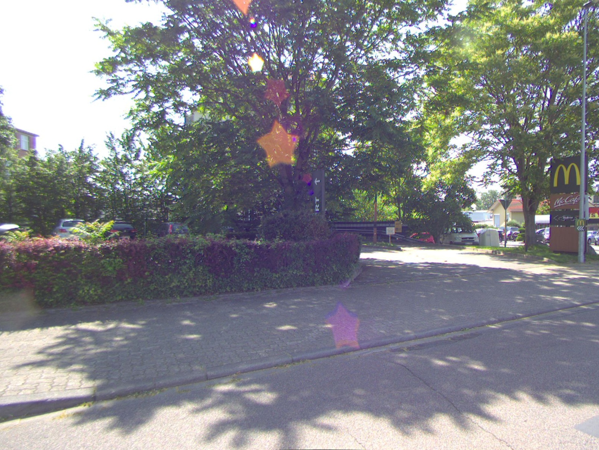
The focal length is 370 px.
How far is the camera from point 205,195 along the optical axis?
41.8ft

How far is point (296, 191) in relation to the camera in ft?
41.1

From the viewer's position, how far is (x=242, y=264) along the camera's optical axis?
764 cm

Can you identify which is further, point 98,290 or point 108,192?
point 108,192

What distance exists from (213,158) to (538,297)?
922 centimetres

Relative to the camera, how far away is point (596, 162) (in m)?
18.8

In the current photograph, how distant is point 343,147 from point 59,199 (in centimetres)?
2329

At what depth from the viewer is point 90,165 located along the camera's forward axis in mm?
27813

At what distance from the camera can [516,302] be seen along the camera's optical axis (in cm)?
723

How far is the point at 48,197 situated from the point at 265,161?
63.8ft

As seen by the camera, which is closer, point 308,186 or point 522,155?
point 308,186

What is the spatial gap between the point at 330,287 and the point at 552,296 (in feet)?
16.3

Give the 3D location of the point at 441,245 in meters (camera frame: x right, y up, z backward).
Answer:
(8.84, -1.21, -22.37)

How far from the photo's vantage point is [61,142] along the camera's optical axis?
28.0m

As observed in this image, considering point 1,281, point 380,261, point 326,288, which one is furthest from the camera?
point 380,261

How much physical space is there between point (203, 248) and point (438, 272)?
699cm

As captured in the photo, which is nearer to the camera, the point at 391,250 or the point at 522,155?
the point at 522,155

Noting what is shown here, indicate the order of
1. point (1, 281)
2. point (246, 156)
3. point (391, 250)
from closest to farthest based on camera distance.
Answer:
point (1, 281)
point (246, 156)
point (391, 250)

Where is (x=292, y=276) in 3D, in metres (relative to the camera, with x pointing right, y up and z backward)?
(-0.15, -1.11, -8.26)

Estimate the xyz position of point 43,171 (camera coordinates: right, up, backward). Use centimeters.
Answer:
(-1734, 347, -2635)

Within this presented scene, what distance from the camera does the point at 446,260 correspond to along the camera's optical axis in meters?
14.4

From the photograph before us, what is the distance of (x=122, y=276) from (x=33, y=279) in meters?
1.24

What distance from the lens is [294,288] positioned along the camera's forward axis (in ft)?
26.7
